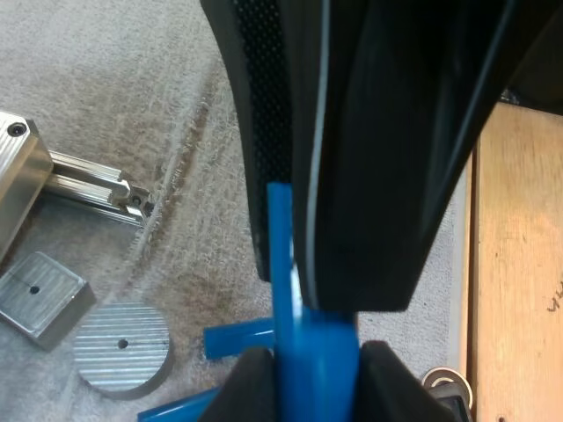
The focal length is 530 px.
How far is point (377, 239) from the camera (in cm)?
8.5
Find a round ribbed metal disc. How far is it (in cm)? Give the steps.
Location: (121, 345)
Endpoints: (74, 351), (171, 351)
Apparent size = 171 - 74 = 97 px
Physical size ~ 4.7 cm
Distance from the camera = focal length * physical size / apparent size = 530 * 4.7 / 97 = 25.7 cm
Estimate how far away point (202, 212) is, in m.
0.344
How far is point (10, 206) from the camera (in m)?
0.286
